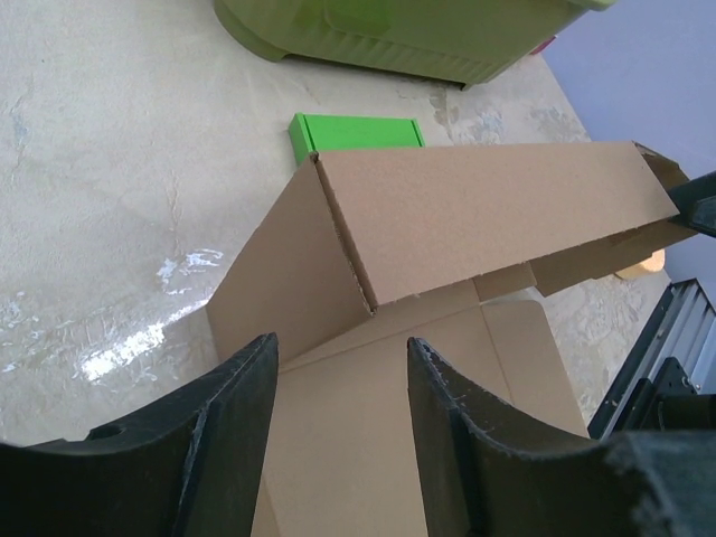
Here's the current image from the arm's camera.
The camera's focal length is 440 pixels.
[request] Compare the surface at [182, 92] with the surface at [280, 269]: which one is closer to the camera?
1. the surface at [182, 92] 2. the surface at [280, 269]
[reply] 2
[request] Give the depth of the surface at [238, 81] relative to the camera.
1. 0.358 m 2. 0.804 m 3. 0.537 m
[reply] 1
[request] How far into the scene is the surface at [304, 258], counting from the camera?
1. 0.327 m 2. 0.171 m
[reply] 2
